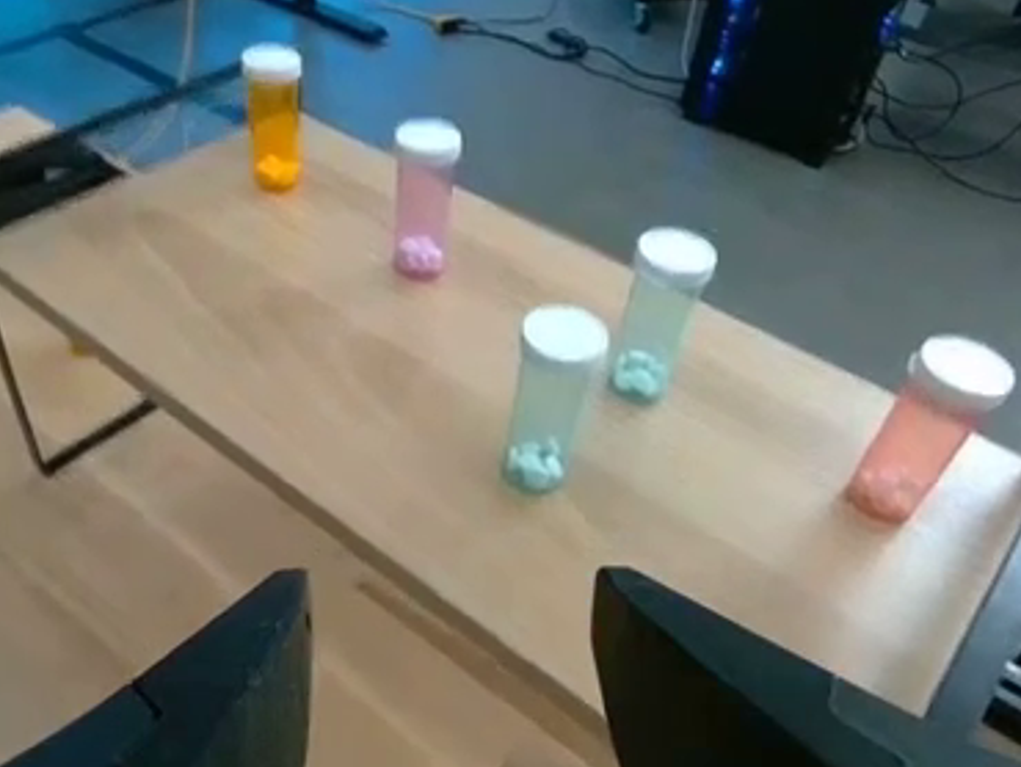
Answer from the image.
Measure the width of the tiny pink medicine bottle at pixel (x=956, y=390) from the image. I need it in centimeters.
About 2.3 cm.
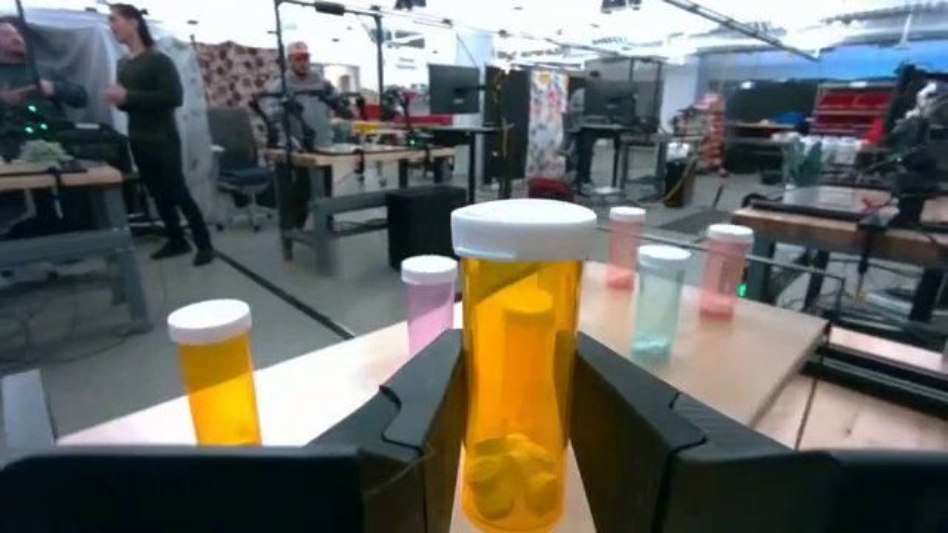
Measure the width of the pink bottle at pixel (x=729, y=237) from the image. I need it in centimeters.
About 2.4 cm.
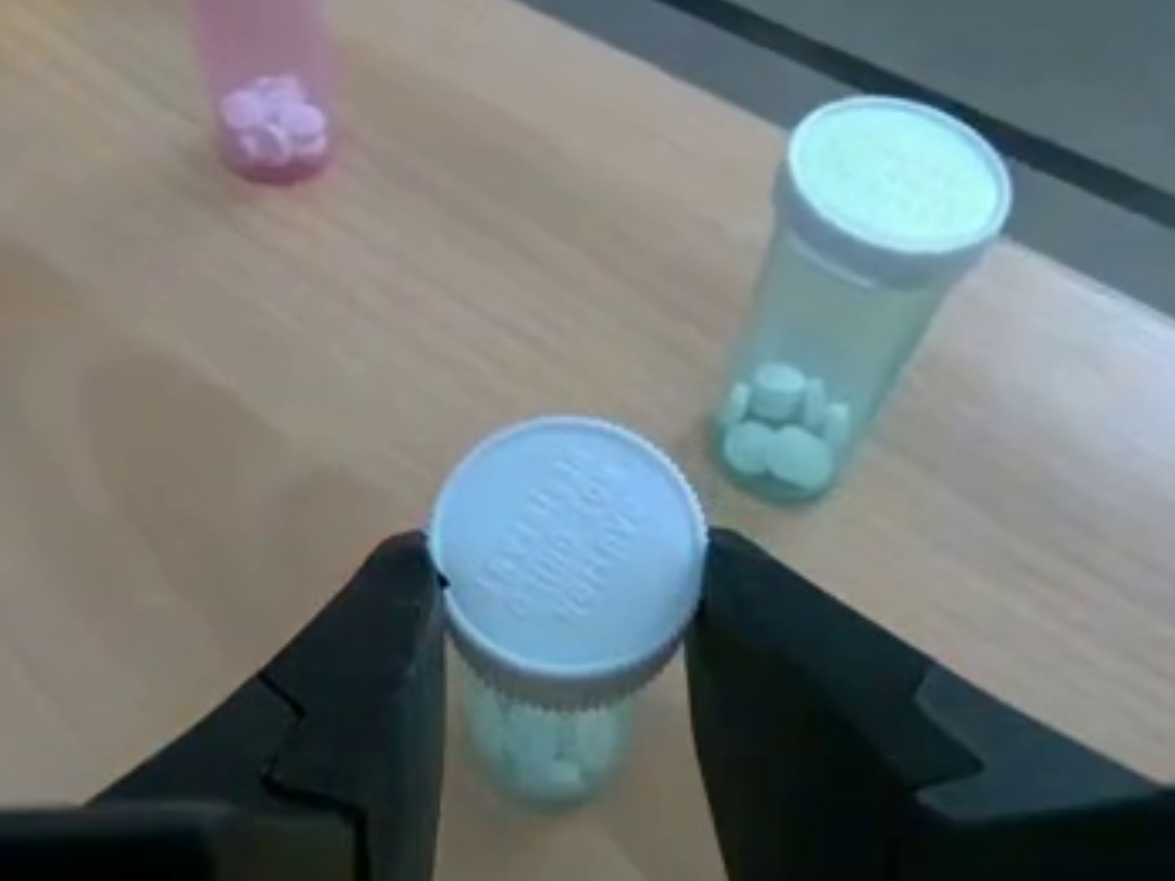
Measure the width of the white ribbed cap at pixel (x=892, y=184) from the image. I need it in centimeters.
About 2.6 cm.
